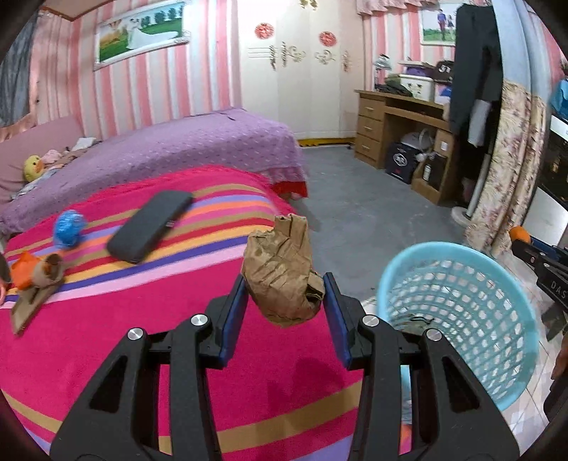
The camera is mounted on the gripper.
[INFO] spatial distance the spot at pixel (119, 124) to the spot at pixel (410, 110) (m): 3.28
[INFO] the spot at pixel (180, 77) distance from viewpoint (m): 2.05
[INFO] z offset the spot at pixel (123, 83) from the spot at pixel (440, 274) (m): 1.49
